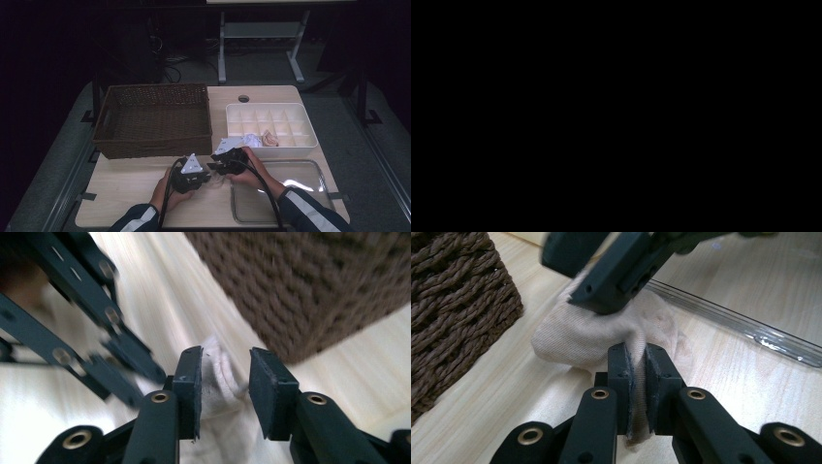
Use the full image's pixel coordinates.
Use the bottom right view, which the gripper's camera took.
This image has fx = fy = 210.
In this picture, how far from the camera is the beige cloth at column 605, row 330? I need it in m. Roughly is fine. 0.09 m
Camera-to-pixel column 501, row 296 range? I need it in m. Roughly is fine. 0.13 m
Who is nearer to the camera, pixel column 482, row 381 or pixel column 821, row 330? pixel column 482, row 381
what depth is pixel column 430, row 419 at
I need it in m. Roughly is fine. 0.12 m
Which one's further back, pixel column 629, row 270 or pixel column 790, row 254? pixel column 790, row 254
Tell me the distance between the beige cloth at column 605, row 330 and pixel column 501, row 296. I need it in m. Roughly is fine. 0.09 m
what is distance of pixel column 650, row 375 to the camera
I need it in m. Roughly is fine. 0.08 m
